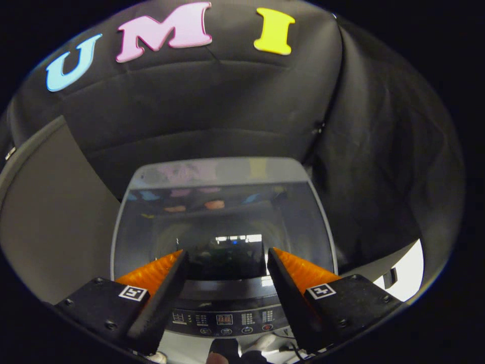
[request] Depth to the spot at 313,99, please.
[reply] Roughly 25.4 inches from the viewpoint.
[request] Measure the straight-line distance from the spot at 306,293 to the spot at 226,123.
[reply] Looks like 28.1 inches.
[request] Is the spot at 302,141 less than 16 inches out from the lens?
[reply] no
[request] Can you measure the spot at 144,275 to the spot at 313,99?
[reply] Around 35.0 inches.
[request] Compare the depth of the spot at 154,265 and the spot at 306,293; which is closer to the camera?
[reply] The spot at 306,293 is in front.
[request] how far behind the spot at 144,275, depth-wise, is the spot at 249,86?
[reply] It's 18.4 inches farther away.
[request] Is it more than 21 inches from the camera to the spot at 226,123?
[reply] yes
